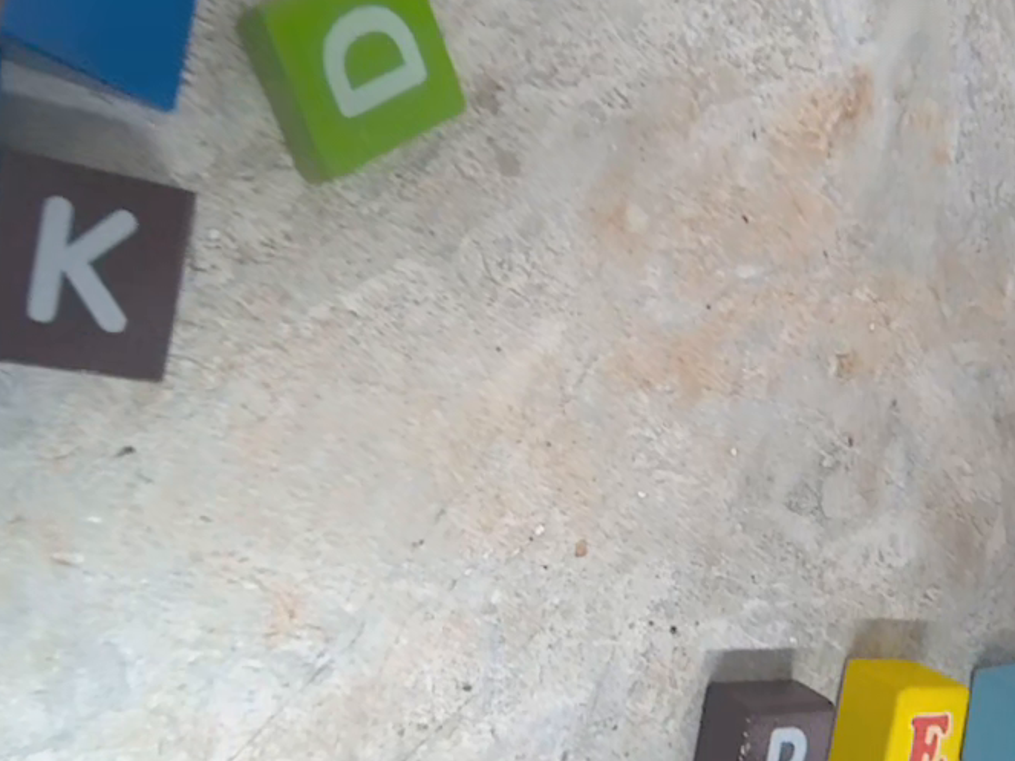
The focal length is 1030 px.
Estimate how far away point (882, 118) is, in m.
0.257
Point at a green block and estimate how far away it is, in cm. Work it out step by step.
Position in the image: (345, 45)
Opposite edges: (271, 103), (438, 30)
Span in the image = √((438 - 271)² + (103 - 30)²) = 182 px
True span ≈ 3.1 cm
Depth = focal length · true span / span in the image = 1030 · 3.1 / 182 = 17.5 cm
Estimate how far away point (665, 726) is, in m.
0.244
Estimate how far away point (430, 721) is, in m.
0.211
